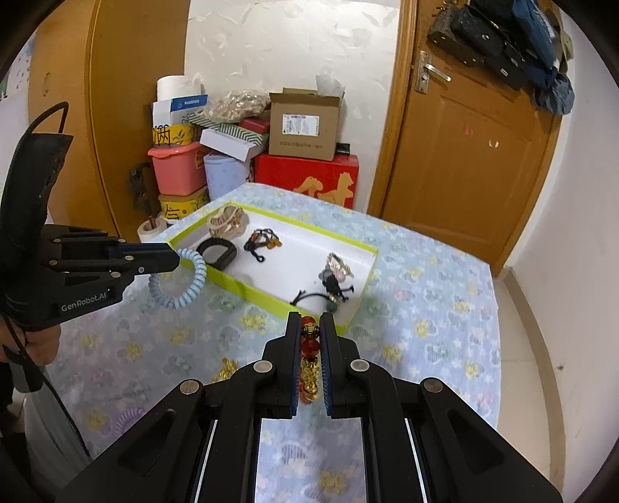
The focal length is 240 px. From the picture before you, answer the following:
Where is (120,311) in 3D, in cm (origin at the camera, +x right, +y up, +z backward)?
(-25.3, -7.0, -24.2)

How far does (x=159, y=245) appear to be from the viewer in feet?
0.571

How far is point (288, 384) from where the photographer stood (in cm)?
7.1

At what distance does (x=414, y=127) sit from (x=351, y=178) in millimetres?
342

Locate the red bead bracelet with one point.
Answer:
[309, 346]

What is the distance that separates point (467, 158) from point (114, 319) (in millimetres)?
1197

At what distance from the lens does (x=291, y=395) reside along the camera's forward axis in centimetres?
6.8

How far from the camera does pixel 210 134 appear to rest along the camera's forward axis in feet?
2.334

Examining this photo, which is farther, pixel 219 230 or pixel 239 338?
pixel 219 230

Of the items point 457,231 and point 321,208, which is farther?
point 457,231

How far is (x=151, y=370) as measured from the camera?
195 millimetres

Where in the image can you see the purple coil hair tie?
(128,416)

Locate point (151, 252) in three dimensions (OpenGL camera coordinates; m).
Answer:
(-0.119, 0.005, -0.154)

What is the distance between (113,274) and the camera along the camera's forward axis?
0.110 m

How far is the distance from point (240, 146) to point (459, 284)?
2.467ft

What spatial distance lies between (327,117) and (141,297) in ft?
2.504

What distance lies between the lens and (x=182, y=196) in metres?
0.850

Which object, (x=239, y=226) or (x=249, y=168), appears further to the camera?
(x=249, y=168)

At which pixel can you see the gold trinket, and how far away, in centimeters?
(226, 367), 21.4 centimeters

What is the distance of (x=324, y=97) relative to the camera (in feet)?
2.139
